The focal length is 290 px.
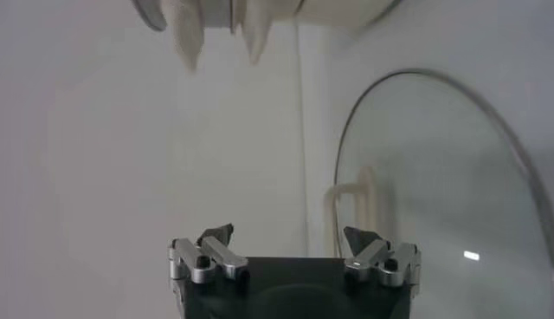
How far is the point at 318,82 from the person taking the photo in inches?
18.14

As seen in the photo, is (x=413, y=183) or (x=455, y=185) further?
(x=413, y=183)

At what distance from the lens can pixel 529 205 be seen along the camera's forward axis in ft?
0.51

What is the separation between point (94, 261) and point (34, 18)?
1.481 ft

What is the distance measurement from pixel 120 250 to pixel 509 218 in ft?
1.94

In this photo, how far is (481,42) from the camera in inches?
6.78

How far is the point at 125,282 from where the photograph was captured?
0.54 meters

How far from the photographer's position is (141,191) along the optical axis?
1.773 ft

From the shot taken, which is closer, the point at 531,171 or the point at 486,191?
the point at 531,171

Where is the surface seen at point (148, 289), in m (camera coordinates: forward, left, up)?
(0.546, 0.251, -0.248)

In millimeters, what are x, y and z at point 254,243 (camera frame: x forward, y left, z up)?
(568, 49, -164)

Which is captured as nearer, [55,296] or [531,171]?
[531,171]

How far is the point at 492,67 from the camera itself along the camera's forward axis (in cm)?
16.6

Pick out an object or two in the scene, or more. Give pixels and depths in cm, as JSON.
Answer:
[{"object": "lid", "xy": [451, 174], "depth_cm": 20.4}]

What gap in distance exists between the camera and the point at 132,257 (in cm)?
54.1

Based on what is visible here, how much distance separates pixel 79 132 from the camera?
0.52 metres

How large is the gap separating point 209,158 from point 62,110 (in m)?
0.28

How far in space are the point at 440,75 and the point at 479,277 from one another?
0.14 m
